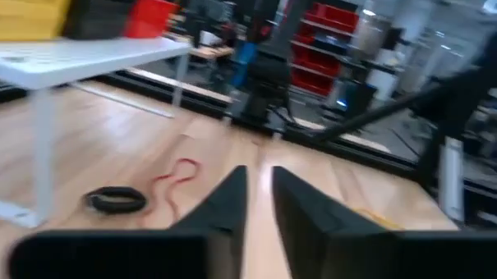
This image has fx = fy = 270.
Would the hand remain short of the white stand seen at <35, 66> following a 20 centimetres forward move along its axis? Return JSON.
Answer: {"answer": false}
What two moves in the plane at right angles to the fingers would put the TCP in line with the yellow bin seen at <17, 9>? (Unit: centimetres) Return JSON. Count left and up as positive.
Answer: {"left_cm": 18.3, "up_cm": 7.7}
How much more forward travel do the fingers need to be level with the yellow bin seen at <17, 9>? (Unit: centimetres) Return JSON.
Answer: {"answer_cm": 13.1}
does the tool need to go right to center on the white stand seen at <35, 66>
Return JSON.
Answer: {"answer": false}
